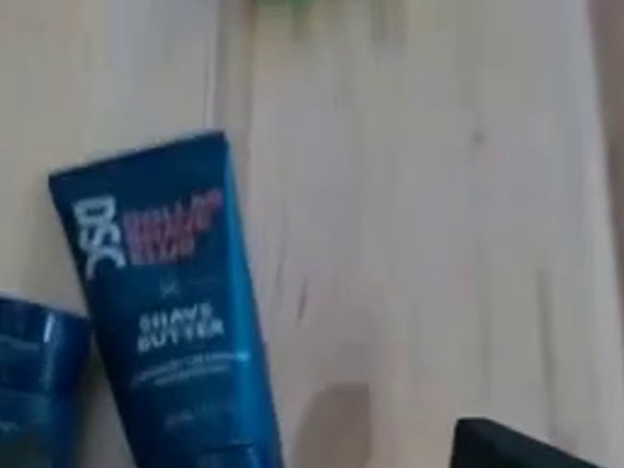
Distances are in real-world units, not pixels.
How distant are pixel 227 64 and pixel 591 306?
0.359 ft

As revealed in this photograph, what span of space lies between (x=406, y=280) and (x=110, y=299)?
7.1 centimetres

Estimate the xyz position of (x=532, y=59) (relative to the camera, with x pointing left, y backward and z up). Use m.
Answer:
(-0.056, -0.221, 0.045)

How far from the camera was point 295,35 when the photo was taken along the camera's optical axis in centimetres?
22.0

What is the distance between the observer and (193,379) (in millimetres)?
158

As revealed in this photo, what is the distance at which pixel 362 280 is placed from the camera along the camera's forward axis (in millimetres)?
193

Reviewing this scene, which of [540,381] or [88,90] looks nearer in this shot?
[540,381]

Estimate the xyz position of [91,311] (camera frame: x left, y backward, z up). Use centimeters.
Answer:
(5.0, -17.4, -1.8)

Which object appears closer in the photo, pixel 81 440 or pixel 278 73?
pixel 81 440

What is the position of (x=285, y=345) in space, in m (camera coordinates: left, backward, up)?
(0.007, -0.186, -0.026)

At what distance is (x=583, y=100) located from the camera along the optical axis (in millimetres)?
217

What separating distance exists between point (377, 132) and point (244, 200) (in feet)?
0.13

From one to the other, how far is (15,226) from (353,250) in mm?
85

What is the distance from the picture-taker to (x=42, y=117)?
0.20 m

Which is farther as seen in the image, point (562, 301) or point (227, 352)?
point (562, 301)

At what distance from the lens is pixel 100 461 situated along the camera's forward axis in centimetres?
17.1

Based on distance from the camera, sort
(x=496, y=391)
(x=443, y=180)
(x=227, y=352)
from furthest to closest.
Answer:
(x=443, y=180) > (x=496, y=391) > (x=227, y=352)

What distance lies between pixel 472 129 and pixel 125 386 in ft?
0.36

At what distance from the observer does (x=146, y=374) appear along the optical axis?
15.8 cm

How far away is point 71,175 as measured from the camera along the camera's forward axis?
0.20 meters

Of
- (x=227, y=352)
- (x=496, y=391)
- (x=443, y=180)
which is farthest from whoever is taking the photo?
(x=443, y=180)

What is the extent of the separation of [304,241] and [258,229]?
0.01 m

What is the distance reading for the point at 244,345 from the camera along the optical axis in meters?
0.16
